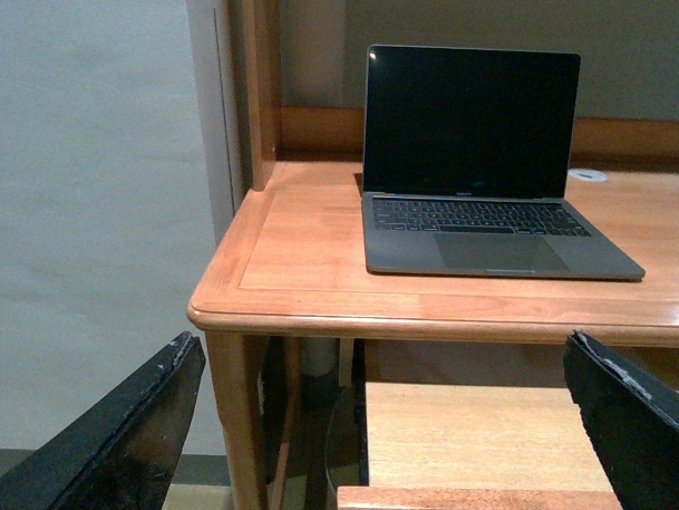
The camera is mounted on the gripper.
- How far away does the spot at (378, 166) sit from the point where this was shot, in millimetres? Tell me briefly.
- The range from the camera to the spot at (378, 166) is 610 mm.
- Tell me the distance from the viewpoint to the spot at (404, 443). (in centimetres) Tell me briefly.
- In this image, the depth of the spot at (404, 443) is roughly 34.1 cm.
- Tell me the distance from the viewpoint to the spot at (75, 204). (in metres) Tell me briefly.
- The depth of the spot at (75, 204) is 0.668 m.
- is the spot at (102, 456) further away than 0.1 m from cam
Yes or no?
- no
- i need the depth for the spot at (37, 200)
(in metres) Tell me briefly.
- The distance from the camera to the spot at (37, 200) is 0.664 m.
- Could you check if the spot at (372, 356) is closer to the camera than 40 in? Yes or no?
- yes
